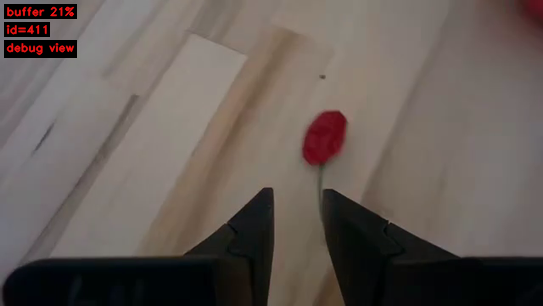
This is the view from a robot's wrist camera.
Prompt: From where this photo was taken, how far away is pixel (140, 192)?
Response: 15.6 centimetres

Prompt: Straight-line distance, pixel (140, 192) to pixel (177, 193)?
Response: 2.2 centimetres

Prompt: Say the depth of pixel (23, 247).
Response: 15.5 centimetres

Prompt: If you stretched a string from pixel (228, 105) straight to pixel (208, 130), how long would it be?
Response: 1.9 centimetres

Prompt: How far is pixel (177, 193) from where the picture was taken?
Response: 15.4 centimetres

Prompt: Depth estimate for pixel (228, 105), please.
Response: 16.3 centimetres

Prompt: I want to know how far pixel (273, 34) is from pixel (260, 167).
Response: 8.4 centimetres

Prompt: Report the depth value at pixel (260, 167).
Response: 15.3 centimetres

